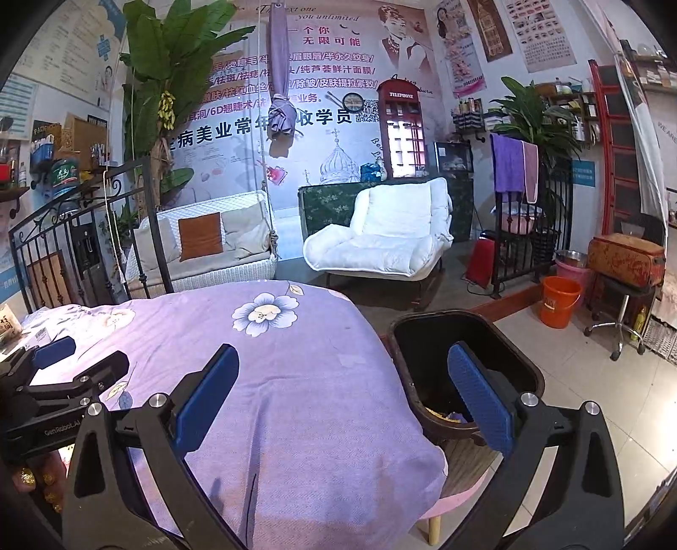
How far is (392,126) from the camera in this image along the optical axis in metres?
2.571

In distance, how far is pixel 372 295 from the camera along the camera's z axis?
1634 mm

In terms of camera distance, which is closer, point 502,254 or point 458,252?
point 502,254

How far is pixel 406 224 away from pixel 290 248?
1390 millimetres

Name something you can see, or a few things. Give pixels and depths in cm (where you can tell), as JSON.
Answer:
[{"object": "case", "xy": [622, 266]}, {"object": "orange bucket", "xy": [559, 300], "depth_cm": 115.4}, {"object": "dark brown trash bin", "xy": [431, 356], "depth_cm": 52.7}, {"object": "round table", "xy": [296, 381], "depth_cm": 30.0}]

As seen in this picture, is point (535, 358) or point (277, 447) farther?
point (535, 358)

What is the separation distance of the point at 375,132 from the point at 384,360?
113.53 inches

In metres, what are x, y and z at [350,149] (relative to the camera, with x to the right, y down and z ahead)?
(0.078, -1.355, 2.635)

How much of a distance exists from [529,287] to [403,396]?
1.734 meters

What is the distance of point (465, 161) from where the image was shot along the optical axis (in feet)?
8.617

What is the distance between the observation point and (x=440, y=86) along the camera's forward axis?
260.7cm

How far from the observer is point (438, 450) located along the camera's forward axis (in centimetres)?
22.7

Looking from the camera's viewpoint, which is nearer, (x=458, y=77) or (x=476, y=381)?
(x=476, y=381)

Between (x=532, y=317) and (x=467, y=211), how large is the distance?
5.415ft

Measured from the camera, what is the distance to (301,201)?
236.3 centimetres

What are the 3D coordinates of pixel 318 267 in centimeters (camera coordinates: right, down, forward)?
(-14.1, -3.4, 146.7)

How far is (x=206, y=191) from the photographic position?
237.6 centimetres

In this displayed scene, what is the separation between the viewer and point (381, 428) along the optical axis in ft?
0.733
